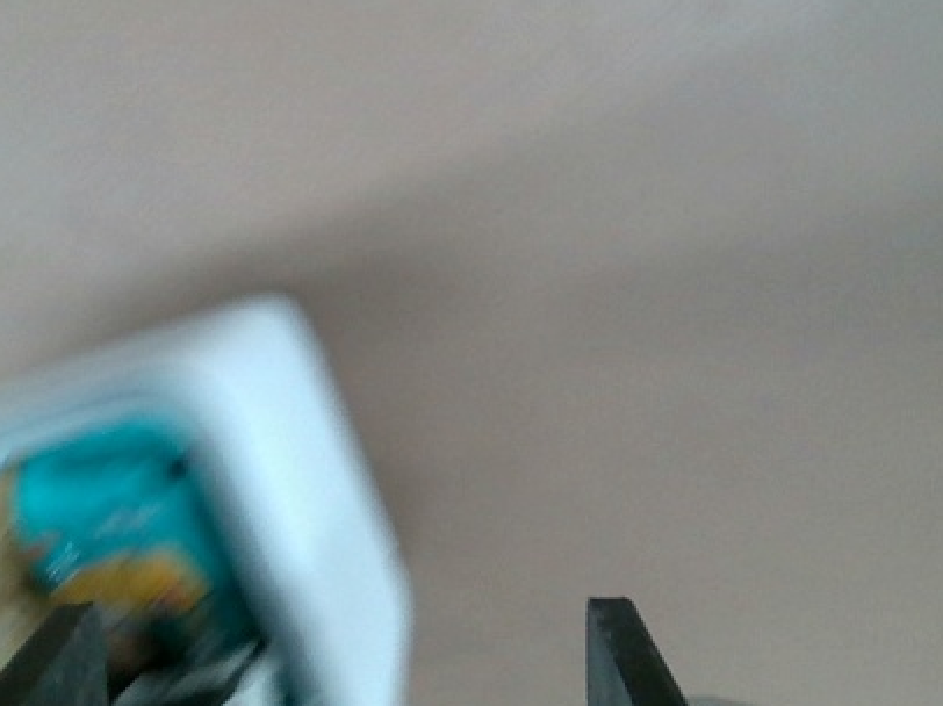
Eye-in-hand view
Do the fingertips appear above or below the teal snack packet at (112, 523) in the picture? The fingertips appear below the teal snack packet at (112, 523) in the picture.
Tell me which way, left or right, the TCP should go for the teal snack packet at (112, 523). My answer: left.
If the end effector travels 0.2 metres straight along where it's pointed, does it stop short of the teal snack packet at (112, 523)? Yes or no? No.
